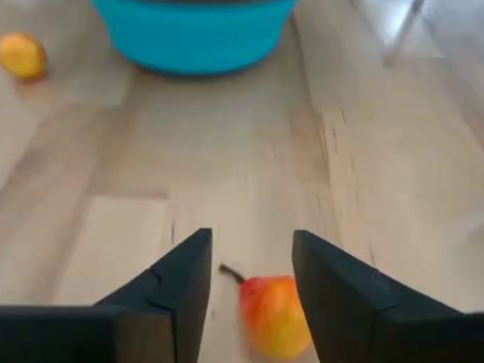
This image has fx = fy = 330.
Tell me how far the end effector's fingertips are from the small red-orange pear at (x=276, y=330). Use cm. 3.7
